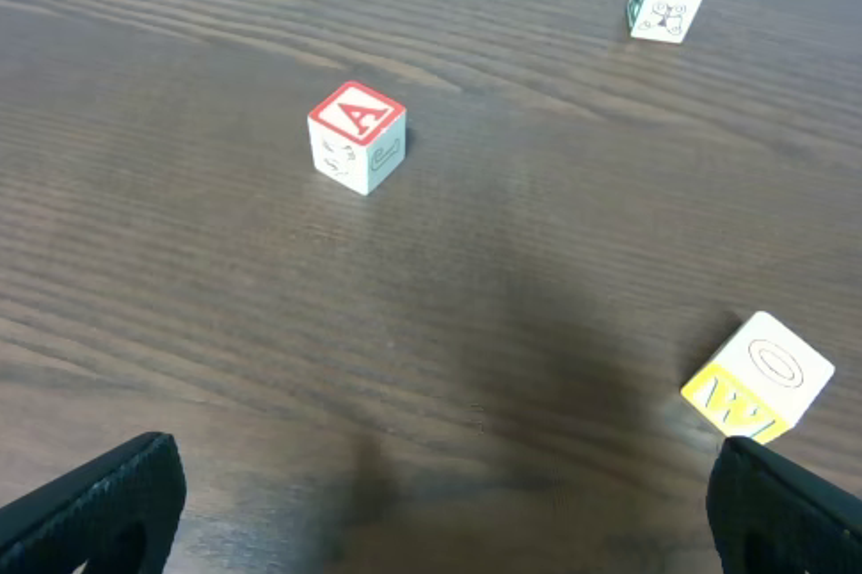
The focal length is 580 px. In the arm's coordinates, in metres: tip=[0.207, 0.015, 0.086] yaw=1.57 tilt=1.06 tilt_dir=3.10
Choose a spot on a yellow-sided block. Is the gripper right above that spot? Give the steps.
Yellow-sided block: pixel (759, 379)
Going straight down, the gripper lands at: (410, 553)
Gap right in the picture ≈ 0.109 m
Gap up in the picture ≈ 0.049 m
Picture right, in the arm's axes = (cos(yaw), sin(yaw)) = (cos(1.57), sin(1.57)) = (0.001, 1.000)
Picture up, in the arm's axes = (-sin(yaw), cos(yaw)) = (-1.000, 0.001)
Move = gap right × picture right + gap up × picture up = 0.109 × (0.001, 1.000) + 0.049 × (-1.000, 0.001) = (-0.049, 0.109) m
New position = tip + move = (0.207, 0.015) + (-0.049, 0.109) = (0.158, 0.124) m
Distance to move = √((-0.049)² + 0.109²) = 0.120 m
Lined up (within 0.02 m)? 0.120 ≥ 0.02, so no
